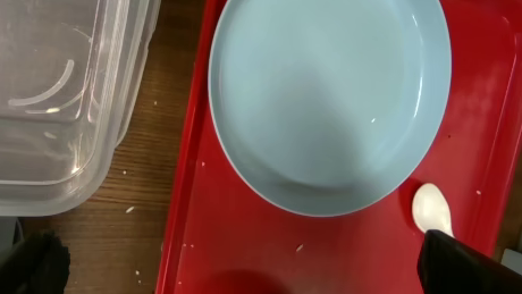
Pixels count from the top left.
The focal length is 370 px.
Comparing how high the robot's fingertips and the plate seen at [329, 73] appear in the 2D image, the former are lower.
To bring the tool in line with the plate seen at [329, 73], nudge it right.
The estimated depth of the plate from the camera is 0.25 m.
